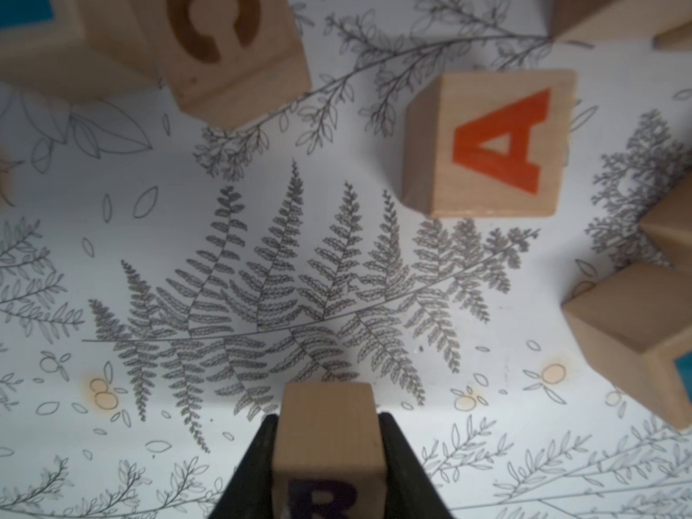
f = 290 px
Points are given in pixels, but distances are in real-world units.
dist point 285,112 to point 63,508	18.2 centimetres
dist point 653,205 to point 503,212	7.2 centimetres
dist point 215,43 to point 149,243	6.6 centimetres
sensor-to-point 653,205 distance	10.5 centimetres
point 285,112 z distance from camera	9.0 centimetres
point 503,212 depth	7.2 centimetres
